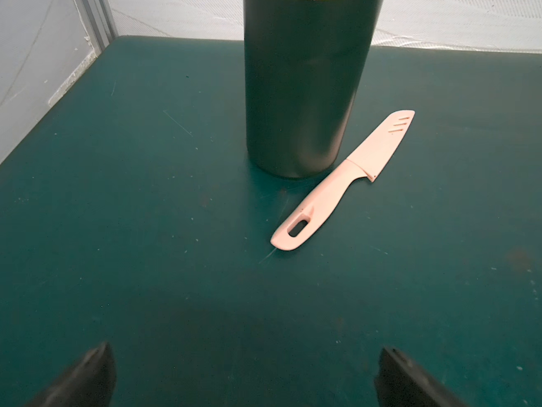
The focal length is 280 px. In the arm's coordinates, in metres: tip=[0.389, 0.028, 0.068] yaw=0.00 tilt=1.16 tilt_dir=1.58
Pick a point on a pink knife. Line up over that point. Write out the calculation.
Pink knife: at (342, 182)
Going straight down, the gripper lands at: (248, 395)
Gap right in the picture ≈ 0.074 m
Gap up in the picture ≈ 0.129 m
Picture right, in the arm's axes = (cos(yaw), sin(yaw)) = (cos(0.00), sin(0.00)) = (1.000, 0.000)
Picture up, in the arm's axes = (-sin(yaw), cos(yaw)) = (0.000, 1.000)
Move = gap right × picture right + gap up × picture up = 0.074 × (1.000, 0.000) + 0.129 × (0.000, 1.000) = (0.074, 0.129) m
Target = tip + move = (0.389, 0.028) + (0.074, 0.129) = (0.463, 0.157) m
Distance to move = √(0.074² + 0.129²) = 0.149 m
Already lined up (within 0.02 m)? 0.149 ≥ 0.02, so no
